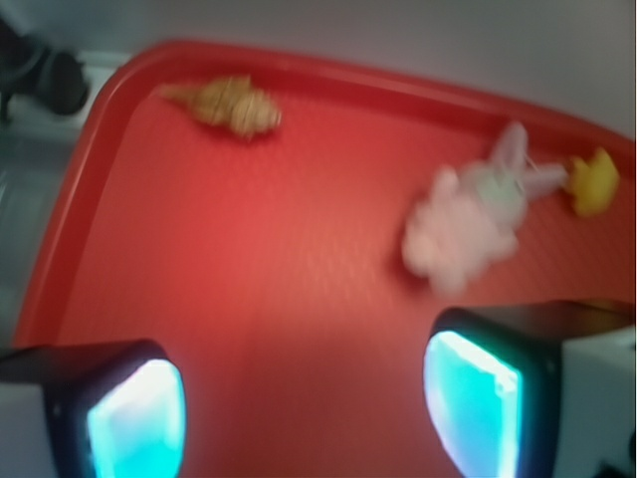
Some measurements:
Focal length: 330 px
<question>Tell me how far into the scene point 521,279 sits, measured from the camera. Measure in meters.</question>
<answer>0.179 meters</answer>
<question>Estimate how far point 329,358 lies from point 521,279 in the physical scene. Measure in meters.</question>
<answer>0.116 meters</answer>
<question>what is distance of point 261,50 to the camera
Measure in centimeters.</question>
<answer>19.7 centimeters</answer>
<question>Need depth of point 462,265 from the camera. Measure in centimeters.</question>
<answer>14.7 centimeters</answer>
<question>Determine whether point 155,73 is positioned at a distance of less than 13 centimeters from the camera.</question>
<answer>no</answer>
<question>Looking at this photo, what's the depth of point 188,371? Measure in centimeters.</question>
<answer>17.7 centimeters</answer>
